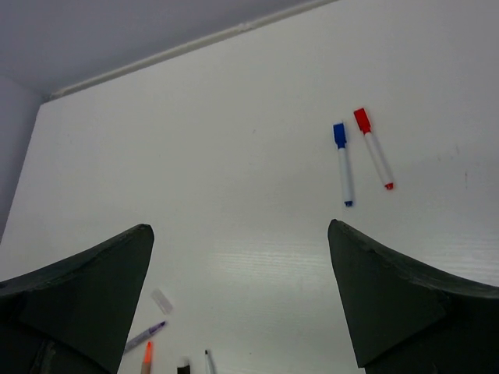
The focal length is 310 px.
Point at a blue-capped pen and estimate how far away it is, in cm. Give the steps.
Location: (338, 128)
Endpoints: (337, 123), (350, 206)
Apparent size = √((350 - 337)² + (206 - 123)²) = 84 px
Physical size ≈ 10.5 cm
Distance from the camera = focal length · physical size / apparent size = 310 · 10.5 / 84 = 38.8 cm
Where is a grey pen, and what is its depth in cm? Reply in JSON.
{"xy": [141, 338], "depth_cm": 44.3}
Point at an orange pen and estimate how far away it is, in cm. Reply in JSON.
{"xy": [148, 358], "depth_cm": 42.4}
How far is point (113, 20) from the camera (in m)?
0.56
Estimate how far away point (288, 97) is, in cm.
44.1
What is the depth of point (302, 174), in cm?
39.7
